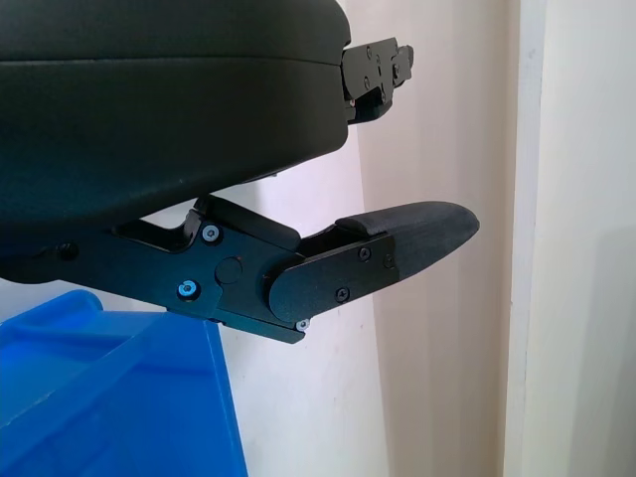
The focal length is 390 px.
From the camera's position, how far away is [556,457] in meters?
0.73

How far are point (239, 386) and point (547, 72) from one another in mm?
578

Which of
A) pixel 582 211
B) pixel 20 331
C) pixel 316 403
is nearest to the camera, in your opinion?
pixel 20 331

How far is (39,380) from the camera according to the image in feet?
0.40

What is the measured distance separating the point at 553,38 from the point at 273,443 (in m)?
0.62

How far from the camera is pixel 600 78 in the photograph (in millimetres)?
541

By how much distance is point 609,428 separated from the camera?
69.8cm

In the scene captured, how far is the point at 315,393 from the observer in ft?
1.40

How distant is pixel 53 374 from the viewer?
12.5 cm

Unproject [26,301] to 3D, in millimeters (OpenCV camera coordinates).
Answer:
(-127, 29, 169)

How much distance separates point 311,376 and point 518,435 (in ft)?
1.62

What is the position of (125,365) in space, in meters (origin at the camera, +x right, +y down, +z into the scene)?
(-0.064, 0.043, 0.129)

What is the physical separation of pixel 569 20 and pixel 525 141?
0.549 feet

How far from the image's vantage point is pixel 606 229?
598mm

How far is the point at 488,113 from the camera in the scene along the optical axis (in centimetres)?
60.3

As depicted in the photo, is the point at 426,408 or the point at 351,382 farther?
the point at 426,408

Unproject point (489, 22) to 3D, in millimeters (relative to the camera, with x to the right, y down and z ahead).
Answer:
(253, -313, 568)

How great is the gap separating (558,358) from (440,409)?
0.26m

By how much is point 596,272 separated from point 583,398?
0.801ft

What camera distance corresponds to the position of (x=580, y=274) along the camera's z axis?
24.66 inches

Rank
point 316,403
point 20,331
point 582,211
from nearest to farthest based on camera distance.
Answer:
point 20,331 → point 316,403 → point 582,211
